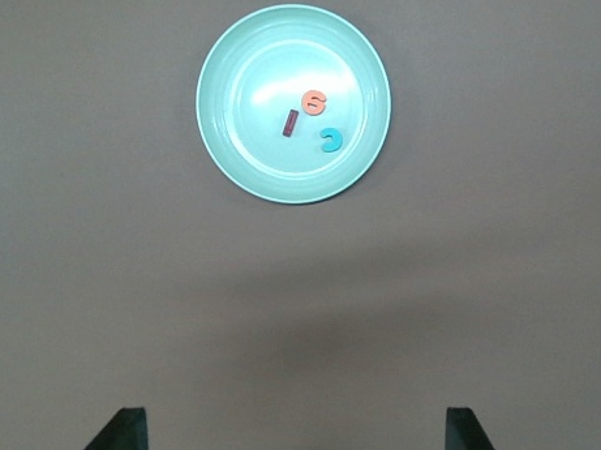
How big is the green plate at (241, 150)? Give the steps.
Real size ≈ 20.0 cm
Edges: (293, 4), (293, 204)
Size in the image = 204 − 4 = 200 px
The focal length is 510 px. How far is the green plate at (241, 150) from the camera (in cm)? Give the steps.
Depth = focal length × real size ÷ size in the image = 510 × 20.0 ÷ 200 = 51.0 cm
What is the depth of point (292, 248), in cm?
55.9
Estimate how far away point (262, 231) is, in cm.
55.7
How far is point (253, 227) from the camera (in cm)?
55.6
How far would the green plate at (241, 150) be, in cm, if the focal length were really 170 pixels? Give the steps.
Depth = focal length × real size ÷ size in the image = 170 × 20.0 ÷ 200 = 17.0 cm
